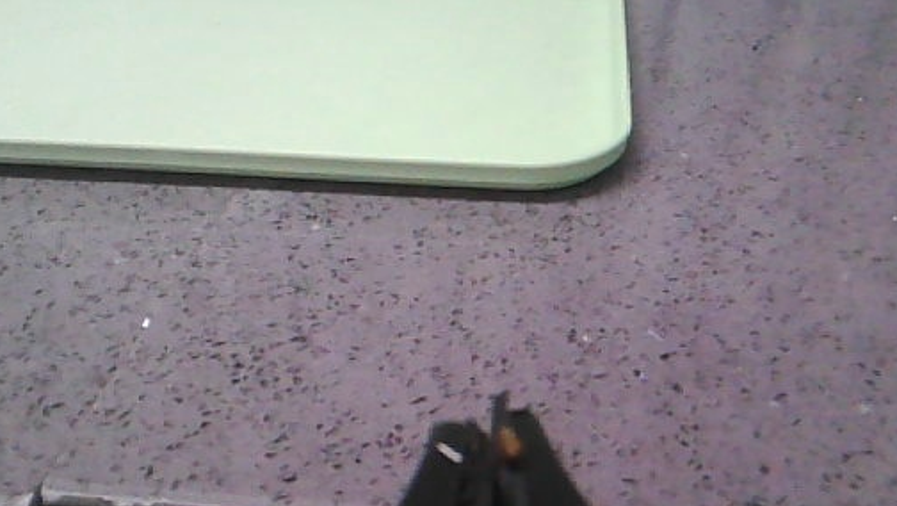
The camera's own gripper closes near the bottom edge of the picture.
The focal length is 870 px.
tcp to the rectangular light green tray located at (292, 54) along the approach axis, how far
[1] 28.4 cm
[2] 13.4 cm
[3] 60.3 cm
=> [1]
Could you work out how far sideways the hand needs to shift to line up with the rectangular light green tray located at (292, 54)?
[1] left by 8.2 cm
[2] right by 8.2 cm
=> [1]
